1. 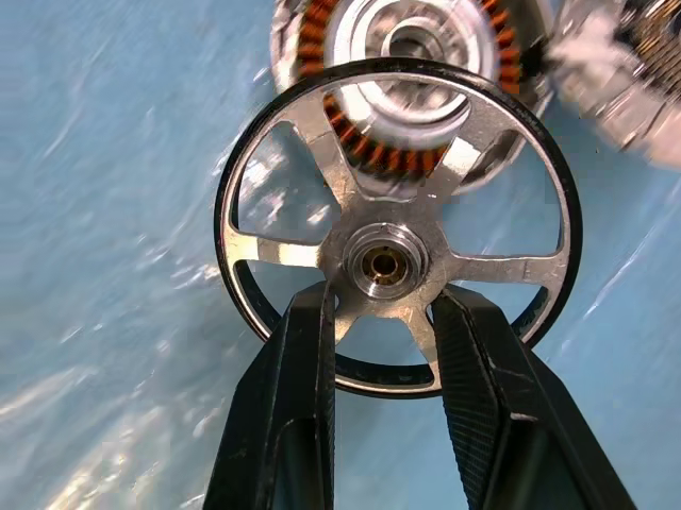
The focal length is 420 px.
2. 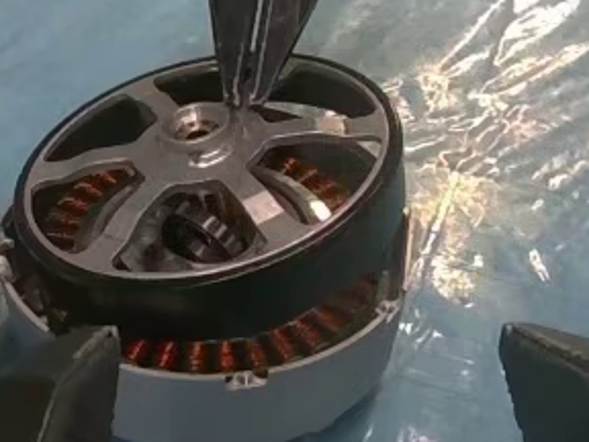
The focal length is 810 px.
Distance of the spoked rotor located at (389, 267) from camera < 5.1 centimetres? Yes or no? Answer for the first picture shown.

No

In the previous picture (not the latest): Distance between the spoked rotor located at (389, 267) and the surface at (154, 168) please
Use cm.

Roughly 10.0 centimetres

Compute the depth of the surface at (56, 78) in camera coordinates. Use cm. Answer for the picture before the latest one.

Roughly 14.2 centimetres

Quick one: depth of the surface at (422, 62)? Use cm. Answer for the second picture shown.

Roughly 31.3 centimetres

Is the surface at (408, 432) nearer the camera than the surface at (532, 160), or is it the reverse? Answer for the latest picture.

The surface at (408, 432)

